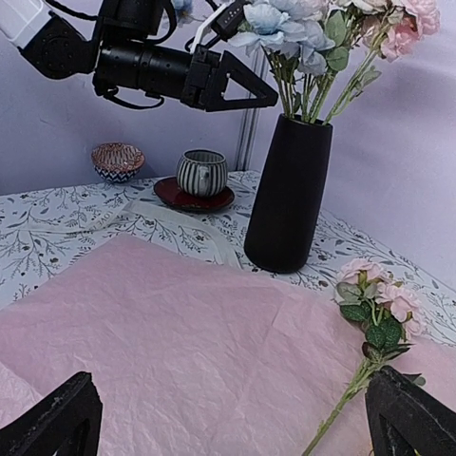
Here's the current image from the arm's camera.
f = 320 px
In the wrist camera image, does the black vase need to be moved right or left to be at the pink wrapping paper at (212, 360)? left
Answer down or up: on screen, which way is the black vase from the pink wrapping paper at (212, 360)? up
